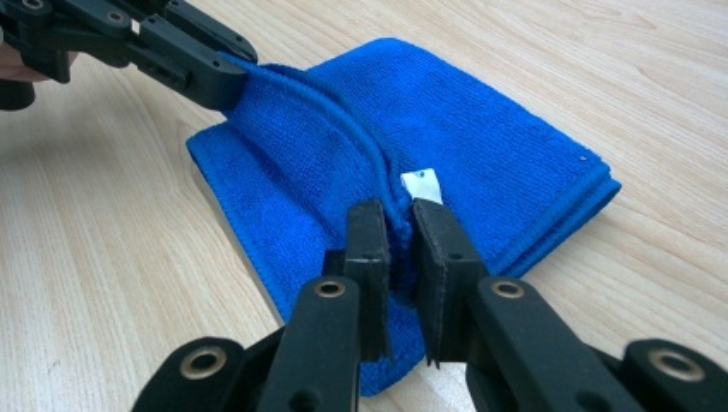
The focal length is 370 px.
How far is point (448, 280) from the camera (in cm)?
7.1
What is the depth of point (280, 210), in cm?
16.4
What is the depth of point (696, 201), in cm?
16.5
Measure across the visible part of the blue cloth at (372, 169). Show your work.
Actual size ≈ 15.6 cm
Opposite edges: (218, 198), (563, 135)
Apparent size = √((563 - 218)² + (198 - 135)²) = 351 px
